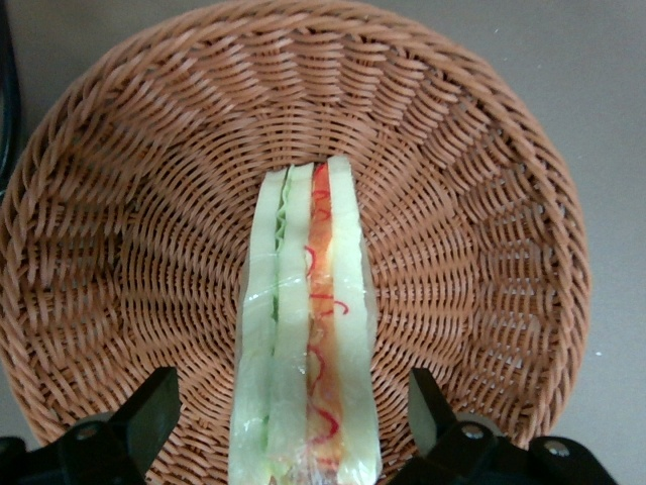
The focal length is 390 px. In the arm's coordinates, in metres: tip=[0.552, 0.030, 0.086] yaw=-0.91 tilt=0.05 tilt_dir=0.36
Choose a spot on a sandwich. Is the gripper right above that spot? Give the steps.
Sandwich: at (306, 333)
Going straight down, the gripper lands at: (296, 373)
Offset right in the picture ~ 0.005 m
Offset up in the picture ~ 0.023 m
Picture right, in the arm's axes = (cos(yaw), sin(yaw)) = (cos(-0.91), sin(-0.91)) = (0.614, -0.790)
Picture up, in the arm's axes = (-sin(yaw), cos(yaw)) = (0.790, 0.614)
Move = offset right * picture right + offset up * picture up = 0.005 * (0.614, -0.790) + 0.023 * (0.790, 0.614) = (0.021, 0.010) m
New position = tip + move = (0.552, 0.030) + (0.021, 0.010) = (0.573, 0.040) m
Distance to move = sqrt(0.021**2 + 0.010**2) = 0.023 m
Lined up (within 0.02 m)? 0.023 >= 0.02, so no
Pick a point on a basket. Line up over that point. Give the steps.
Basket: at (121, 232)
Going straight down, the gripper lands at: (296, 373)
Offset right in the picture ~ -0.106 m
Offset up in the picture ~ 0.053 m
Picture right, in the arm's axes = (cos(yaw), sin(yaw)) = (cos(-0.91), sin(-0.91)) = (0.614, -0.790)
Picture up, in the arm's axes = (-sin(yaw), cos(yaw)) = (0.790, 0.614)
Move = offset right * picture right + offset up * picture up = -0.106 * (0.614, -0.790) + 0.053 * (0.790, 0.614) = (-0.023, 0.116) m
New position = tip + move = (0.552, 0.030) + (-0.023, 0.116) = (0.529, 0.146) m
Distance to move = sqrt((-0.023)**2 + 0.116**2) = 0.118 m
Already lined up (within 0.02 m)? 0.118 >= 0.02, so no
